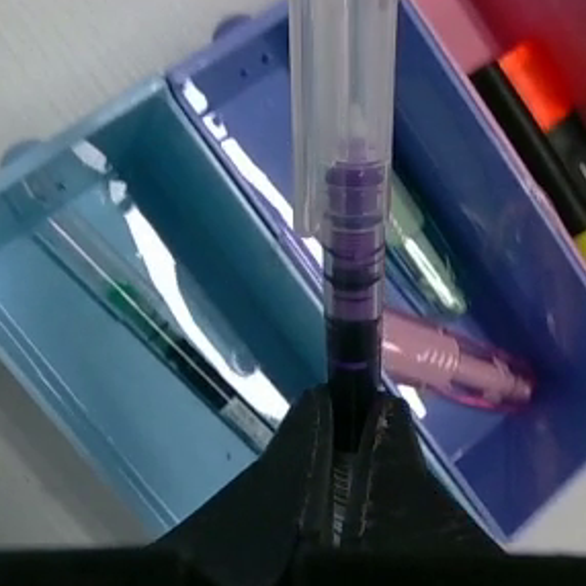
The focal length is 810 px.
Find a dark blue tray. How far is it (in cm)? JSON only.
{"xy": [464, 201], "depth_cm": 27.8}
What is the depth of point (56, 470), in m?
0.264
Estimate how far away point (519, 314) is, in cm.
30.2
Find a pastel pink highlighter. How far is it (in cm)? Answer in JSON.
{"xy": [453, 367], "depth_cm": 29.9}
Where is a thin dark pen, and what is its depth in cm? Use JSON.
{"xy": [187, 359], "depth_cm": 27.4}
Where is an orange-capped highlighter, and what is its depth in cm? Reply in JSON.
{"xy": [535, 82], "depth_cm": 30.8}
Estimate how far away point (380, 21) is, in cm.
11.4
